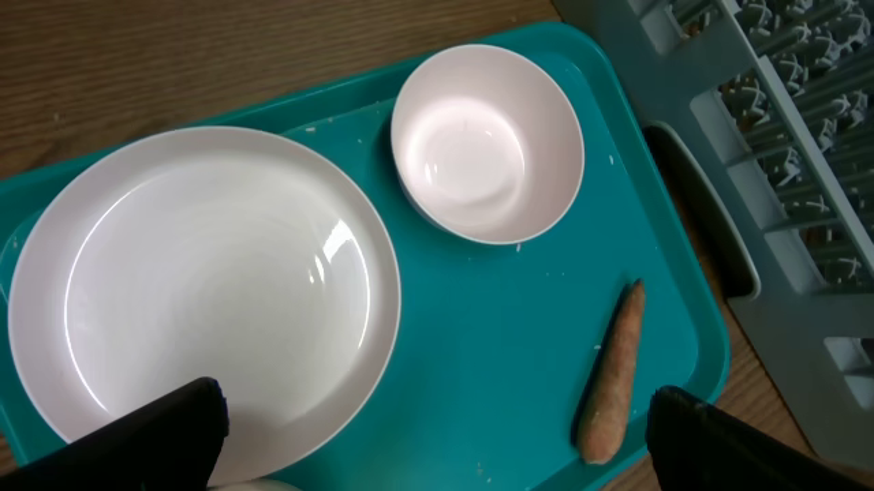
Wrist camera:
Prompt: Would the gripper have to move left or right to meet the white plate at x=208, y=266?
Response: left

Prompt: Compute the displacement from the fingertips to the carrot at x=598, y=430 in the end-effector frame.
Response: 10.3 centimeters to the right, 15.6 centimeters down, 13.0 centimeters forward

Prompt: Sideways move to line up with the teal tray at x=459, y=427, please.
Response: 1.4 centimeters to the right

Prompt: Along the approach direction, how far is the white plate at x=208, y=266 past the fingertips?
Response: 14.5 centimeters

Prompt: Given the gripper's current pointing direction, how far ahead of the fingertips is the teal tray?
Response: 13.0 centimeters

Prompt: For pointing straight at the teal tray, is the needed shift up or down in the camera frame?
Response: down

